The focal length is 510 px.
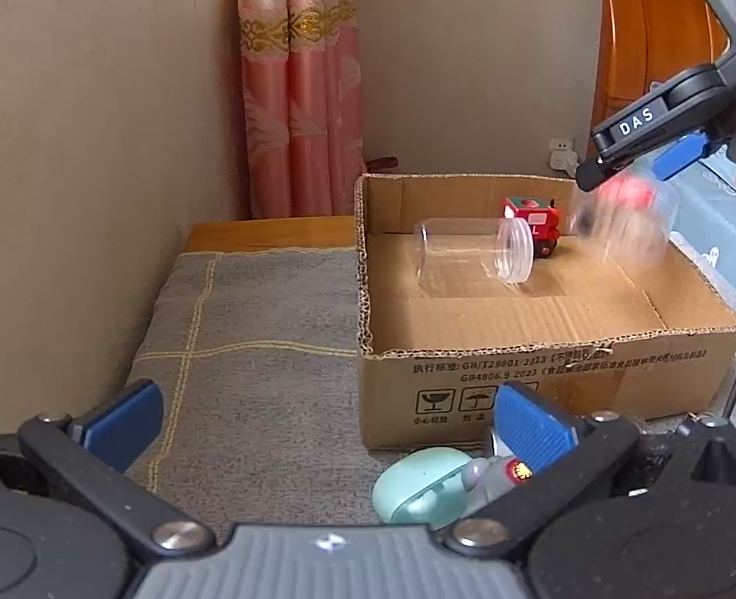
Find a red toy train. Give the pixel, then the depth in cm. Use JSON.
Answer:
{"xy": [531, 218], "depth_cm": 42.9}

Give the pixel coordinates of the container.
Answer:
(626,226)

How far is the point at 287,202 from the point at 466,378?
605 mm

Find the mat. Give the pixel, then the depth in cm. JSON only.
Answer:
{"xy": [252, 351], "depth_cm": 35.9}

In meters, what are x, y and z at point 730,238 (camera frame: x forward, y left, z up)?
(0.782, -0.688, 0.100)

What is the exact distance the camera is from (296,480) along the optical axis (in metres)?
0.277

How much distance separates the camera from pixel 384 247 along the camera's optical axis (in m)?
0.463

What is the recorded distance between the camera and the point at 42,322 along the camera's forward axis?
0.250m

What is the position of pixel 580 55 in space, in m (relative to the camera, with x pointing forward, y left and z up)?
(1.305, -0.648, 0.711)

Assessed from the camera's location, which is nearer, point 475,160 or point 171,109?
point 171,109

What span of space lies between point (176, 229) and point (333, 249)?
0.168 meters

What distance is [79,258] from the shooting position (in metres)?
0.296

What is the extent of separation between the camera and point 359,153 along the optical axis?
115.3 cm

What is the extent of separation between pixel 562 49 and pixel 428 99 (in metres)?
0.441

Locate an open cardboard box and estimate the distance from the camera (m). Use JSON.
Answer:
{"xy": [548, 373], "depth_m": 0.264}

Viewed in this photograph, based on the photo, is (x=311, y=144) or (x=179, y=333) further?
(x=311, y=144)

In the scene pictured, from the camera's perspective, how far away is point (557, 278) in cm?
42.5

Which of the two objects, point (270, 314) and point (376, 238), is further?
point (376, 238)

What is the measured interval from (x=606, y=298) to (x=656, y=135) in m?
0.192

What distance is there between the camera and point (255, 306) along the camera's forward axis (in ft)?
1.325

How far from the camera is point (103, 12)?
0.298m
